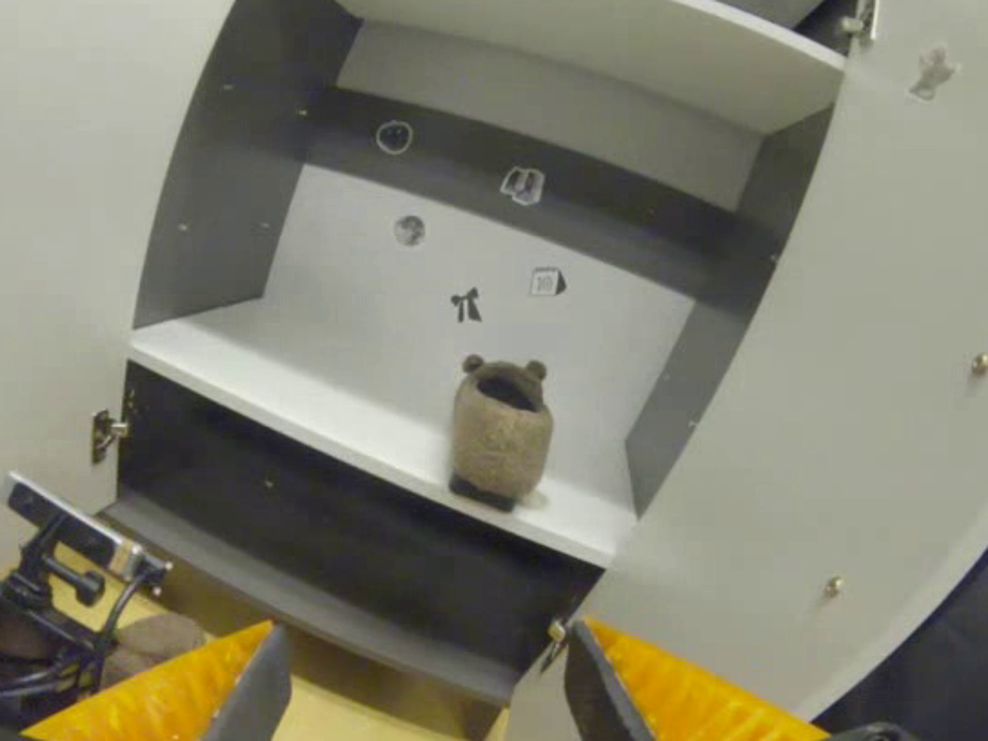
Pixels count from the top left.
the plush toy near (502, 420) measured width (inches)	2.8
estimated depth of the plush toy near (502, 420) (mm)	402
